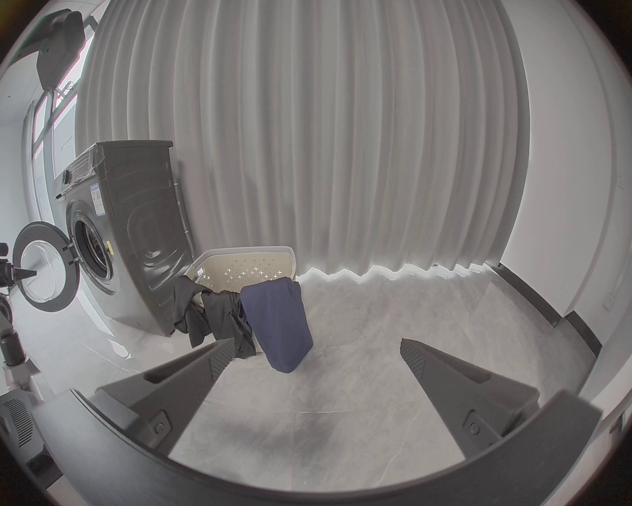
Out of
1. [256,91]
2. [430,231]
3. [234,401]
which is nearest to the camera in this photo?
[234,401]

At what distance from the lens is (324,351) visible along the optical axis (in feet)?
2.19

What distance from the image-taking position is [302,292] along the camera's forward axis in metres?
1.00

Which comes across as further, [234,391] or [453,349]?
[453,349]

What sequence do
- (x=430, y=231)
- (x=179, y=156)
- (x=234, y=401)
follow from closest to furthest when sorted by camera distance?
(x=234, y=401)
(x=179, y=156)
(x=430, y=231)

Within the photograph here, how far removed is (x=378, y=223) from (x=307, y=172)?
1.544ft

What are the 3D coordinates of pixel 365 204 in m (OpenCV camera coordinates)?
(0.267, -0.256, 0.919)

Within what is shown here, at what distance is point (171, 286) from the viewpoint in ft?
2.27

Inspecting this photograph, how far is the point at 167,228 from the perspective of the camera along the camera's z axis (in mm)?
660

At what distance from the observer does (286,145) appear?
78.7cm

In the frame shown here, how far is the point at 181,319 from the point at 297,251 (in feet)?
2.19

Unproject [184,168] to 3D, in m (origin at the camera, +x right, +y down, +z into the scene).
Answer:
(-0.715, -0.460, 0.773)

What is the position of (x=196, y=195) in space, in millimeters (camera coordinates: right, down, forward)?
(-685, -328, 878)

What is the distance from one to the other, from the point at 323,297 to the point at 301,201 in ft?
1.72

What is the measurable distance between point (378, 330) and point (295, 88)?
1162 millimetres

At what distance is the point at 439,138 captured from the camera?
74.0 centimetres

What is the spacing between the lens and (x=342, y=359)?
2.072 feet

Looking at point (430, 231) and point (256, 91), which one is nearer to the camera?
point (256, 91)

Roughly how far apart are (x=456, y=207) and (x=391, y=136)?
608mm

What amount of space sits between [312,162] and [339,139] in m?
0.17

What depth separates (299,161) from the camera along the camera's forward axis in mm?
789

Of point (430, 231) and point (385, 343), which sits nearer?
point (385, 343)

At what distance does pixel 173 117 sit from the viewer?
0.62 m
